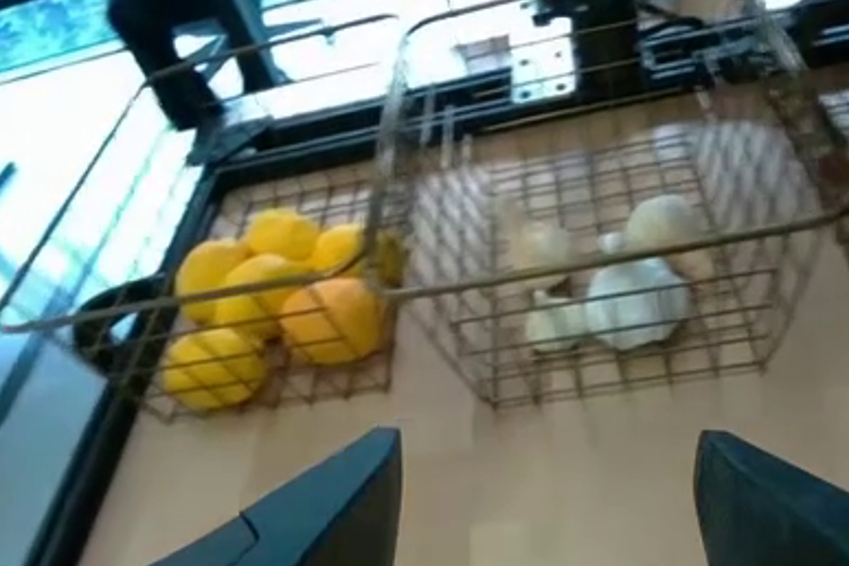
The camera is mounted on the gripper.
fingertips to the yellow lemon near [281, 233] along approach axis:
390 mm.
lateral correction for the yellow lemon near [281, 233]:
Left.
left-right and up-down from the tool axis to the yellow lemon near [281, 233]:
157 mm left, then 49 mm down.
